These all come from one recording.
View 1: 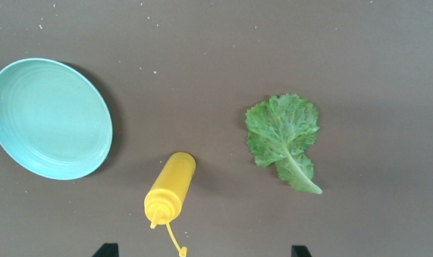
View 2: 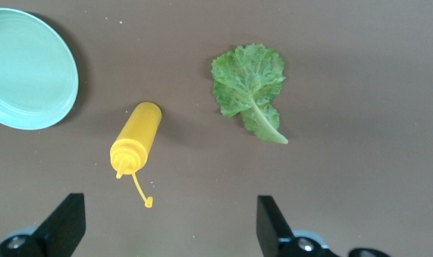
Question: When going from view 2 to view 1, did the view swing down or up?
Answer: up

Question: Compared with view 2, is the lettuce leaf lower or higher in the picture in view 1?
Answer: lower

